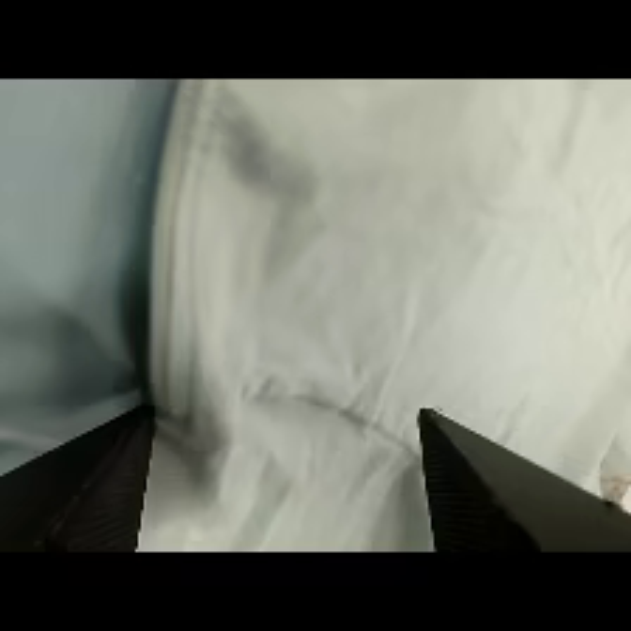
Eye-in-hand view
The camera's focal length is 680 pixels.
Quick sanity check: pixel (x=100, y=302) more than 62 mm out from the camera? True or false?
true
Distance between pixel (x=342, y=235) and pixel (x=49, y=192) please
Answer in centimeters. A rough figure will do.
10
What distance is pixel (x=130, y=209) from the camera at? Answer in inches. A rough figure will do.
6
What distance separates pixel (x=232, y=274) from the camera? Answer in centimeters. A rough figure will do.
18
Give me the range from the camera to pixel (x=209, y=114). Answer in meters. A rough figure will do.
0.16
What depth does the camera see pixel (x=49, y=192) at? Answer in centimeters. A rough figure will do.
14
